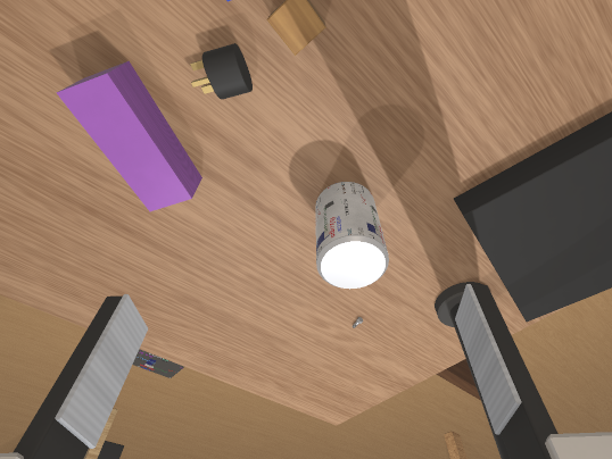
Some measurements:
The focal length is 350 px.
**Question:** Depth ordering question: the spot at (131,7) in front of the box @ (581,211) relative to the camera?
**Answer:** yes

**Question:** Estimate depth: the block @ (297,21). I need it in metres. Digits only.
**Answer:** 0.289

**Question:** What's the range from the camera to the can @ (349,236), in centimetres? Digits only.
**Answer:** 33.5

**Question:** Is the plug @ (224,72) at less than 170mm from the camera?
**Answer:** no

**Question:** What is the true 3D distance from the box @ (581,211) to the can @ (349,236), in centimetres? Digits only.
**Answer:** 29.4

